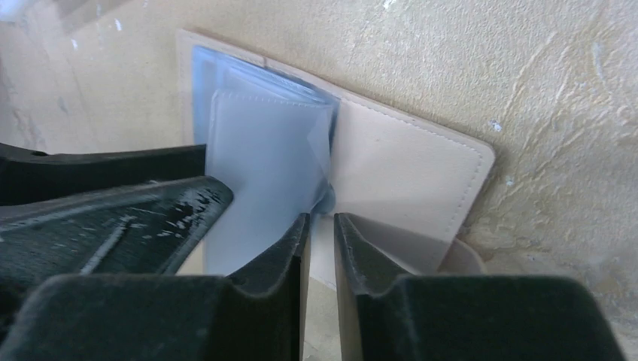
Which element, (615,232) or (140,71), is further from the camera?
(140,71)

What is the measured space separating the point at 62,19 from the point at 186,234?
23.4 centimetres

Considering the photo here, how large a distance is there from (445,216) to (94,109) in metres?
0.281

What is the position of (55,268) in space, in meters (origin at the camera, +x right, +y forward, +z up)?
(-0.086, 0.103, -0.026)

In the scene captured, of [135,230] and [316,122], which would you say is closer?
[135,230]

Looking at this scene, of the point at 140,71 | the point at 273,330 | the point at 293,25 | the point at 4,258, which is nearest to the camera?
the point at 273,330

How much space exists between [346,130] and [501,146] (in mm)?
59

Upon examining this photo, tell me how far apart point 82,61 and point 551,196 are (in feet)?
1.015

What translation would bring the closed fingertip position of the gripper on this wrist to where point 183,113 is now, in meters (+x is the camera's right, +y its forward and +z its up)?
(-0.084, 0.048, 0.059)

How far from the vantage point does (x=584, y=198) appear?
0.324 ft

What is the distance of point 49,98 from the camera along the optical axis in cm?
31.0

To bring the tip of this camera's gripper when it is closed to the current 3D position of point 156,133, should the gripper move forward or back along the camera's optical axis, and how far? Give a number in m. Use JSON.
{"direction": "forward", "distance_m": 0.074}

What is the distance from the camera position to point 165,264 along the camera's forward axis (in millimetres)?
117

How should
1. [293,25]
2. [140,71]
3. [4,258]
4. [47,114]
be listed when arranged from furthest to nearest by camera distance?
[47,114] → [140,71] → [293,25] → [4,258]

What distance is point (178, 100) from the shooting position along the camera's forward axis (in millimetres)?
195

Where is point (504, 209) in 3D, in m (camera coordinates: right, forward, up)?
(0.063, 0.114, -0.008)

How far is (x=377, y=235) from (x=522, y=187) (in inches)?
2.45

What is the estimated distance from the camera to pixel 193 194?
11.5 centimetres

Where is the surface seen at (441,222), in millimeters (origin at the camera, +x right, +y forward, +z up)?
(46, 129, -14)

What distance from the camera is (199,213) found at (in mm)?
117

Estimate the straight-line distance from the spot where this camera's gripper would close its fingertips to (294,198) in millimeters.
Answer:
16

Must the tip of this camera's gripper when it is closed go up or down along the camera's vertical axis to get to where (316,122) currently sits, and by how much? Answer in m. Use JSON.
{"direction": "up", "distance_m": 0.042}

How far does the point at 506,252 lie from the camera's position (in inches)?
4.67

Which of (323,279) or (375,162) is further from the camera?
(323,279)

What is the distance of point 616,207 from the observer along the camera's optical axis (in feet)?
0.312

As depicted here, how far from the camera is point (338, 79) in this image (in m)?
0.131
